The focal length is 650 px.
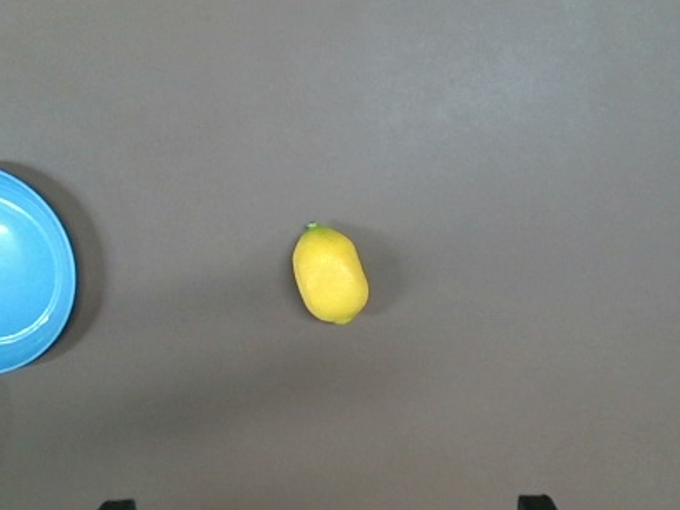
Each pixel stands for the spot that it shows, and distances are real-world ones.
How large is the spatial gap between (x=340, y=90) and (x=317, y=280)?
173mm

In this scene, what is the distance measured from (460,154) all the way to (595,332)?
0.690 feet

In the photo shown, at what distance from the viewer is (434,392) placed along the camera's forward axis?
612 millimetres

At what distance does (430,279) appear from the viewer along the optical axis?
0.60 meters

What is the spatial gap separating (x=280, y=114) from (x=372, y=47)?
101 millimetres

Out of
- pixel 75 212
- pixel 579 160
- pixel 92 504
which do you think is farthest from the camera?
pixel 92 504

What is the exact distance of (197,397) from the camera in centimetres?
63.0

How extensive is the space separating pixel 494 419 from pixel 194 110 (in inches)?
15.84

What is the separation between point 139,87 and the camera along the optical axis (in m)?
0.59

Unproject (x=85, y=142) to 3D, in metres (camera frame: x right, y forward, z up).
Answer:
(-0.232, 0.603, 0.103)

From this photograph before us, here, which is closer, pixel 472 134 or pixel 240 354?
pixel 472 134

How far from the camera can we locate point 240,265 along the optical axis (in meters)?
0.61

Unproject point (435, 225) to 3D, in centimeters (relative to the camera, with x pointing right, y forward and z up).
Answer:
(8.8, 59.1, 2.6)

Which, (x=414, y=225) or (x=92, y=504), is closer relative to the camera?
(x=414, y=225)

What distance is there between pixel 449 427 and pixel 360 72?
0.34 m

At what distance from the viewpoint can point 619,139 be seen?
1.863 feet

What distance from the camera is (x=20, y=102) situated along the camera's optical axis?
1.976 ft

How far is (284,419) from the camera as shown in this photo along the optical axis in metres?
0.63

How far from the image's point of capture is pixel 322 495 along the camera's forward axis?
0.64 meters

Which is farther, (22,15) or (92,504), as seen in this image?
(92,504)

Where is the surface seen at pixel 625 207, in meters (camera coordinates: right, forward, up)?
(0.261, 0.575, 0.043)

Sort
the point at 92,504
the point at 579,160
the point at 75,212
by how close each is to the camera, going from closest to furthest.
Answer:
1. the point at 579,160
2. the point at 75,212
3. the point at 92,504

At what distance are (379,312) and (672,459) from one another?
32.1cm
